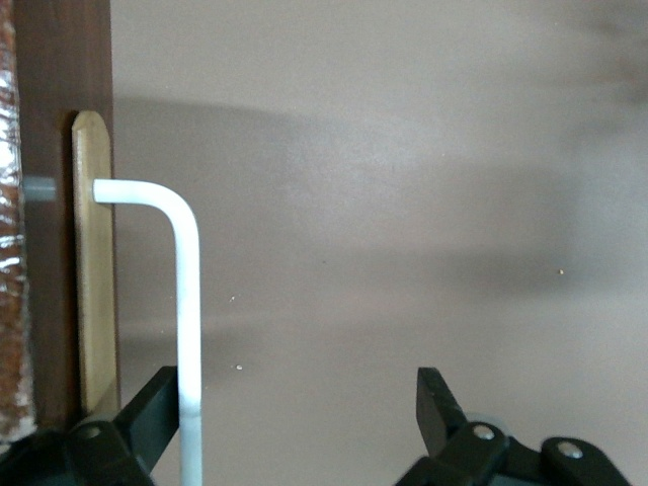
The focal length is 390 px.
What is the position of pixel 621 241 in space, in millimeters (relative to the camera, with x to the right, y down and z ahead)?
(306, -6, 404)

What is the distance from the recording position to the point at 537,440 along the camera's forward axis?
0.392 metres

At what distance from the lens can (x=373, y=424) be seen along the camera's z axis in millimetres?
341

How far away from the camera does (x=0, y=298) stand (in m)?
0.093

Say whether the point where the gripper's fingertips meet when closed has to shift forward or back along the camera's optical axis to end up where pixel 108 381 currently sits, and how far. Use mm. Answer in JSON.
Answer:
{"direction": "back", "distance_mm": 31}

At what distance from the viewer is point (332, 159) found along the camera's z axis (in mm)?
314

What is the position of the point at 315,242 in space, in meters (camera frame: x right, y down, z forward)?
(-0.009, -0.004, 0.315)

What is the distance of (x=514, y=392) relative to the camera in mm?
380

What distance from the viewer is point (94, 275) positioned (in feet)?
0.406

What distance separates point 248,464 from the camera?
0.312 meters

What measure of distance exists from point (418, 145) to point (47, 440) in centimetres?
30.9

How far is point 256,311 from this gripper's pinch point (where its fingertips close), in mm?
149

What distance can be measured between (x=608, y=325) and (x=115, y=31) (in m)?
0.515

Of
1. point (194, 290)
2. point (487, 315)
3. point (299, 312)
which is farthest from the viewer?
point (487, 315)

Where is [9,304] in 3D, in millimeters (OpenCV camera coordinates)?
(-76, 14, 93)

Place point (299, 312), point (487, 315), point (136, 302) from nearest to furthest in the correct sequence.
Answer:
point (136, 302), point (299, 312), point (487, 315)

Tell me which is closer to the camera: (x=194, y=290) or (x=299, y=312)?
(x=194, y=290)

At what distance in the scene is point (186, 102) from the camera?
28.1 centimetres

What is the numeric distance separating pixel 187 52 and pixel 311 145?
0.110 meters

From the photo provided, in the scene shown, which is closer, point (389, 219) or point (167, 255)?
point (167, 255)

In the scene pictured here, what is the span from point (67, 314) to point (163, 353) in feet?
0.619

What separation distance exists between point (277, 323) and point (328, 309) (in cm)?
4.3

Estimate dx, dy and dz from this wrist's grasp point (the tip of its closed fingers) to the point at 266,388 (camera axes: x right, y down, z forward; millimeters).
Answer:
(-38, 50, 148)

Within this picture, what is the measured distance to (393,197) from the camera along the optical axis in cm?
33.1

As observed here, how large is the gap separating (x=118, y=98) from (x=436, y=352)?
324 mm

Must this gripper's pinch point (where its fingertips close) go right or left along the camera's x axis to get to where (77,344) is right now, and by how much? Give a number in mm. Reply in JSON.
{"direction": "left", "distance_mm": 68}
